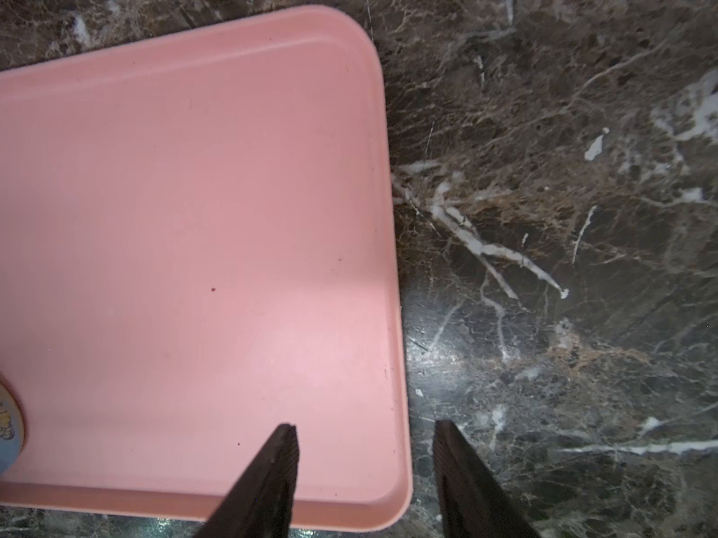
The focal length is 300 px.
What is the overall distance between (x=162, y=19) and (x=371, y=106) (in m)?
0.125

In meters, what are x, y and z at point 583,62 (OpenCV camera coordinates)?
(0.103, -0.089, 0.134)

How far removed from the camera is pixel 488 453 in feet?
0.579

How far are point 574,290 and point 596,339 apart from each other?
0.028 m

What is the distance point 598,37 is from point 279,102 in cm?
15.2

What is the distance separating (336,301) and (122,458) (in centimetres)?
20.0

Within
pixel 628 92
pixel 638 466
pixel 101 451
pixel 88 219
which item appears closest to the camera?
pixel 628 92

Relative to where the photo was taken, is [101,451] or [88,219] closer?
[88,219]

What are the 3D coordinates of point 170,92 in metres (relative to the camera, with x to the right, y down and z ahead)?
(-0.103, -0.091, 0.167)

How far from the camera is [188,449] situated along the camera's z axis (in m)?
0.211

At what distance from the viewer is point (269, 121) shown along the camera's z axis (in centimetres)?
16.0

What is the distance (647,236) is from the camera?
0.142 meters

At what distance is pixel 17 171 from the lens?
19.4 cm

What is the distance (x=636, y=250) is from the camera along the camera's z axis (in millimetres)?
144

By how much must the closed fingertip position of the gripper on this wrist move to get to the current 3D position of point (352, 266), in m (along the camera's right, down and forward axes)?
(-0.005, -0.051, 0.072)

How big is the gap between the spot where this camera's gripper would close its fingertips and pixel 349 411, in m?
0.095

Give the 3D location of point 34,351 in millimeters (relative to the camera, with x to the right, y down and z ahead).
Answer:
(-228, 54, 219)

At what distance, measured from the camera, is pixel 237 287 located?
0.182 meters

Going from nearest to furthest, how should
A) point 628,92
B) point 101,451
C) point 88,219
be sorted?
1. point 628,92
2. point 88,219
3. point 101,451

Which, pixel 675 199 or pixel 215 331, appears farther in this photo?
pixel 215 331

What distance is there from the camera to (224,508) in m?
0.063

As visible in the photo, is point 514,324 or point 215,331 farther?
point 215,331

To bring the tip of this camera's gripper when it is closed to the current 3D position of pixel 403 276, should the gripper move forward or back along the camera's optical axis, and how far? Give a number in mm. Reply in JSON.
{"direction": "forward", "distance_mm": 72}

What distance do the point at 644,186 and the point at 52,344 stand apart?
14.41 inches

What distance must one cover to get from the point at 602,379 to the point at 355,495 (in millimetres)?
160

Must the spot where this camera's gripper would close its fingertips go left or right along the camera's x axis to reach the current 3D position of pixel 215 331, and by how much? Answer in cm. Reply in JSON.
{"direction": "left", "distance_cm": 9.0}

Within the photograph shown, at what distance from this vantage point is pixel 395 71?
0.149m
